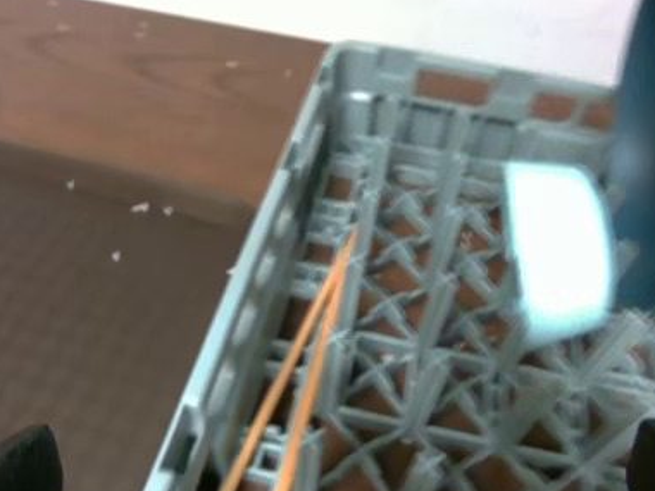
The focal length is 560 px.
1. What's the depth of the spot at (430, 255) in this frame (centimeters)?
41.7 centimeters
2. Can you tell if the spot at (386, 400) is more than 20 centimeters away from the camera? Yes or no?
yes
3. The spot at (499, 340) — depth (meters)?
0.376 meters
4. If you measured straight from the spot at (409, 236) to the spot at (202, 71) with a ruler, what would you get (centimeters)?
29.6 centimeters
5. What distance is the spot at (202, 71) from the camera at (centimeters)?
58.2 centimeters
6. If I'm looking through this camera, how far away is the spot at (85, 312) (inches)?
15.0 inches
